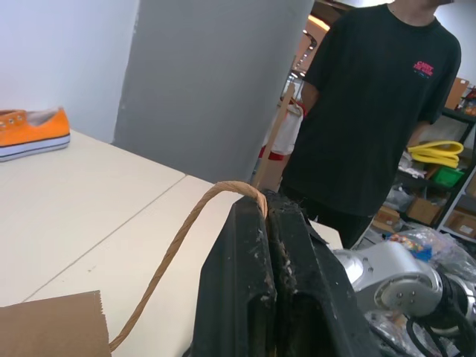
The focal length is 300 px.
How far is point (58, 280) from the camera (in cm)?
31.7
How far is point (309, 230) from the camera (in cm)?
7.2
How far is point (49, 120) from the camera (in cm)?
58.5
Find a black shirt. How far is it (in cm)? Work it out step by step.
Pixel: (371, 112)
Endpoints: (322, 203), (406, 23)
Span in pixels = sqrt((406 - 322)^2 + (203 - 23)^2) = 199 px
Actual span ≈ 58.4 cm
Distance from the camera = focal length * actual span / span in pixels = 300 * 58.4 / 199 = 88.0 cm
